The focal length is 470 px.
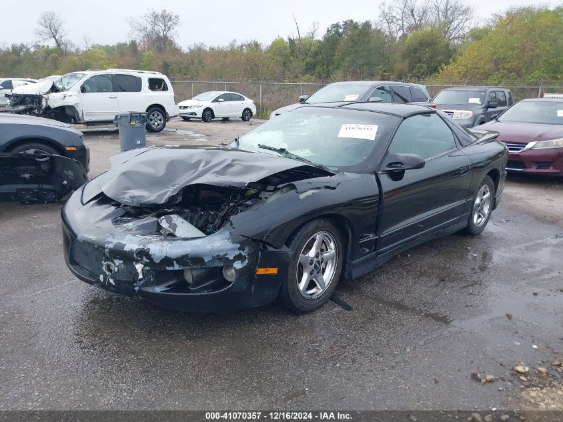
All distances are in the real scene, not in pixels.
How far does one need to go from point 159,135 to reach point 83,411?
523 inches

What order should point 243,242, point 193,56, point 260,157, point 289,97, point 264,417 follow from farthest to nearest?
point 193,56 > point 289,97 > point 260,157 > point 243,242 > point 264,417

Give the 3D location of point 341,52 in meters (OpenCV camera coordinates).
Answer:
(5.01, -13.16, 38.90)

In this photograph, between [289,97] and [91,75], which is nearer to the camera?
[91,75]

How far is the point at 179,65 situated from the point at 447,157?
130 ft

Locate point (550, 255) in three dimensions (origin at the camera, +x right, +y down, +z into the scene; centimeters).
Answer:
(287, 47, 501)

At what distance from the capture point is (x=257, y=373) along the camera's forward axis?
2754mm

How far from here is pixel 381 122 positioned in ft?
14.1

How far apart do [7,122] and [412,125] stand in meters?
5.07

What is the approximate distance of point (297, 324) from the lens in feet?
10.9

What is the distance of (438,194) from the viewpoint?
4.49m

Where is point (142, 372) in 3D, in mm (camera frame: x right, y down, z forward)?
(-806, 936, 2721)

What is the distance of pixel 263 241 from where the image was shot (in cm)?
301

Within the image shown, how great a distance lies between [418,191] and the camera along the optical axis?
13.8 feet

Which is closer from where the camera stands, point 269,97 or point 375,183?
point 375,183

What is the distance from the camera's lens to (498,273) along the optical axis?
14.6 ft

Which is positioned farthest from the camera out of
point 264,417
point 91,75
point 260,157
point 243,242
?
point 91,75

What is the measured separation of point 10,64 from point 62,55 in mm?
5174

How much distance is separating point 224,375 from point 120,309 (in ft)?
3.75

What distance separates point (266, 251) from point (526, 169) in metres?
7.21

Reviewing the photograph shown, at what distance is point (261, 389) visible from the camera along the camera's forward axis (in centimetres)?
261

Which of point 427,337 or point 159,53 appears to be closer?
point 427,337

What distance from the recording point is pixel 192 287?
292cm
